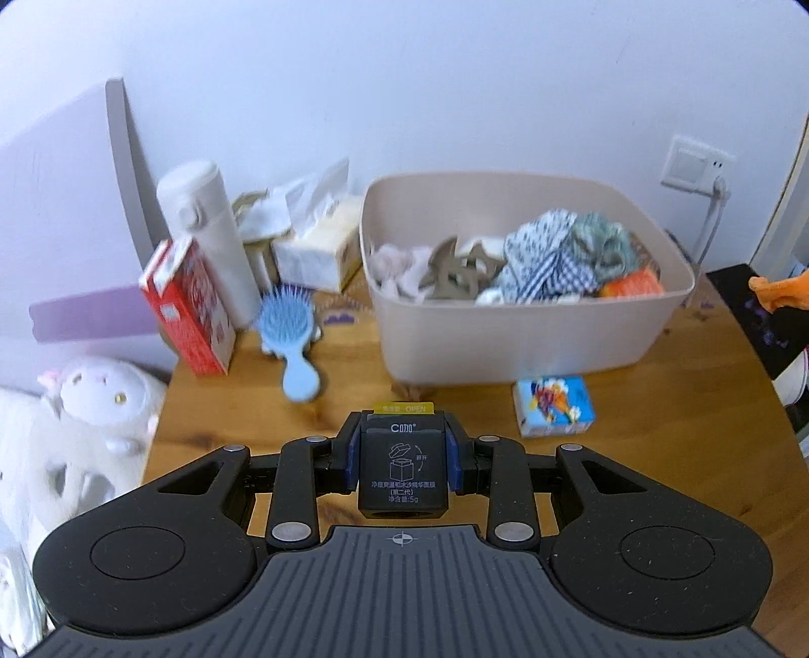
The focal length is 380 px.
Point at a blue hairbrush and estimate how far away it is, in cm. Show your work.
Pixel: (293, 343)
Endpoints: (262, 349), (316, 339)
Apparent size = sqrt((316 - 262)**2 + (349 - 339)**2) = 55 px
Physical size ~ 5.6 cm
Depth = focal length * physical size / apparent size = 380 * 5.6 / 55 = 38.7 cm
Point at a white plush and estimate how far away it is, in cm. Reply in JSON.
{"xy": [96, 405], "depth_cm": 37.8}
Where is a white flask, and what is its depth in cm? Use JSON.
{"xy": [210, 238], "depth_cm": 30.4}
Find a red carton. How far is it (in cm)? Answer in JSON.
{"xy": [187, 309], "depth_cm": 28.2}
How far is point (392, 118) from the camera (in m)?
0.420
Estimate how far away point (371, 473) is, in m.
0.117
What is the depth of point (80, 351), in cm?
50.8
